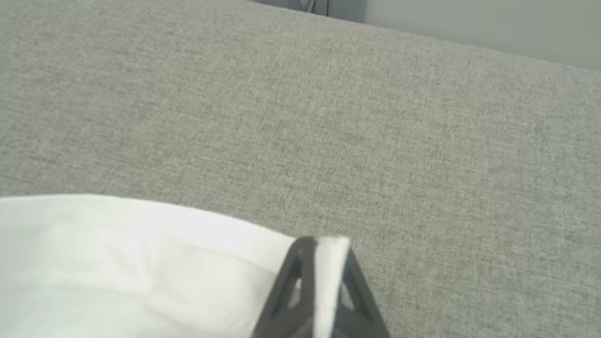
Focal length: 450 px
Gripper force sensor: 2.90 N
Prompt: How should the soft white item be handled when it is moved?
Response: Pinch an edge and lift gently

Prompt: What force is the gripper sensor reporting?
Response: 2.90 N

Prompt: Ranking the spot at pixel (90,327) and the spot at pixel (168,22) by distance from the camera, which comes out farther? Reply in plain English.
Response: the spot at pixel (168,22)

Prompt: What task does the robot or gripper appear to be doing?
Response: Picking up or folding white cloth

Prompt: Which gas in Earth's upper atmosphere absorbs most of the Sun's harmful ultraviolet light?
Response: Ozone absorbs most of the Sun's harmful ultraviolet light.

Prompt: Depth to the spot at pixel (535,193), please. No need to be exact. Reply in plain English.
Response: I'd estimate 16 centimetres.

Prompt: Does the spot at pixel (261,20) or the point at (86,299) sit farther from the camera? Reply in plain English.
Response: The spot at pixel (261,20), by depth.

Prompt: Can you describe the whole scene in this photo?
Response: A dark gripper at the bottom edge is holding part of a white cloth. The cloth lies on a broad, grey surface with a woven, fabric-like texture. A paler grey area and some thin dark lines are visible beyond the surface at the top.

